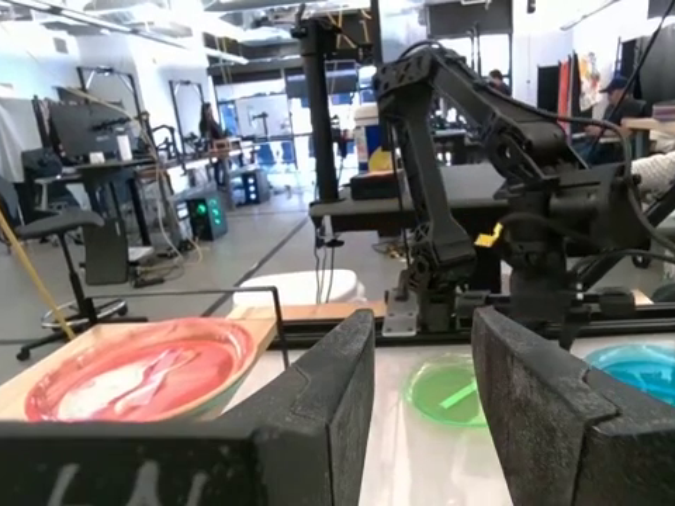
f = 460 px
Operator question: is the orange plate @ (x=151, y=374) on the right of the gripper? No.
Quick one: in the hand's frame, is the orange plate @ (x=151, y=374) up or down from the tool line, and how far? 15.6 cm down.
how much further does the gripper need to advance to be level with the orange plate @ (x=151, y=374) 21.0 cm.
